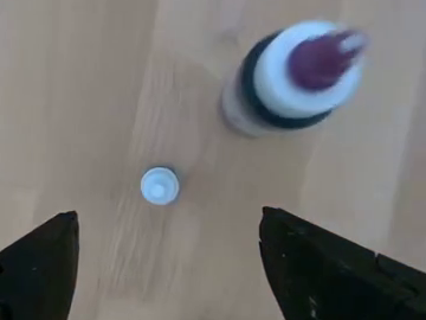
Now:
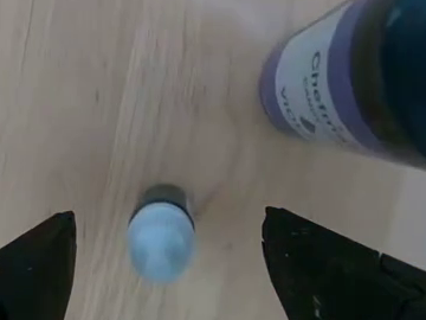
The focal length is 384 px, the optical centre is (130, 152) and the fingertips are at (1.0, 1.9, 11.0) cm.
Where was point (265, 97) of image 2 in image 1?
[221, 111]
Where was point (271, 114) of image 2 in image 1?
[228, 121]
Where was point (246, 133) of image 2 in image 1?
[212, 131]
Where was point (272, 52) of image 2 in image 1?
[226, 85]
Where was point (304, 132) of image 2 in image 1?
[250, 130]
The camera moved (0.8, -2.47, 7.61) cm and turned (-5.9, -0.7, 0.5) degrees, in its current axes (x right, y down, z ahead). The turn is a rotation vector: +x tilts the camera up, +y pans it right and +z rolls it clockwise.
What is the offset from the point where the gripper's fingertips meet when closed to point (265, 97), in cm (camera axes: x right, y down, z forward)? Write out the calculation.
Match in image 1: (221, 111)
Lens distortion: small
With the camera's turn undone = (221, 111) rotated by (5.9, 0.7, -0.5) degrees = (227, 69)
Disparity in x = 227 − 265 = -38 px
Pixels from centre = 227 − 130 = 97 px
Depth = (focal length × move right − pixels from centre × move ahead) / disparity = (384 × 0.8 − 97 × 7.61) / (-38) = (307.2 − 738.17) / (-38) = -430.97 / (-38) = 11.3 cm
Right of the camera = (x − centre x) × depth / focal length = (265 − 130) × 11.3 / 384 = 4.0 cm
Down from the camera = (y − centre y) × depth / focal length = (97 − 152) × 11.3 / 384 = -1.6 cm
From the fingertips = (right, down, depth) − fingertips = (4.0, -1.6, 11.3) − (1.0, 1.9, 11.0) = (3.0, -3.5, 0.3) cm
If I closed now, would that point be between the fingertips? no
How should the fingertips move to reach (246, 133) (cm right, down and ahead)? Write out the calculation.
Match in image 1: (212, 131)
Lens distortion: small
With the camera's turn undone = (212, 131) rotated by (5.9, 0.7, -0.5) degrees = (218, 90)
Disparity in y = 90 − 133 = -43 px
Pixels from centre = 90 − 152 = -62 px
Depth = (focal length × move down − pixels from centre × move ahead) / disparity = (384 × (-2.47) − (-62) × 7.61) / (-43) = (-948.48 − (-471.82)) / (-43) = -476.66 / (-43) = 11.1 cm
Right of the camera = (x − centre x) × depth / focal length = (246 − 130) × 11.1 / 384 = 3.4 cm
Down from the camera = (y − centre y) × depth / focal length = (133 − 152) × 11.1 / 384 = -0.5 cm
From the fingertips = (right, down, depth) − fingertips = (3.4, -0.5, 11.1) − (1.0, 1.9, 11.0) = (2.4, -2.4, 0.1) cm
If I closed now, would that point be between the fingertips? no
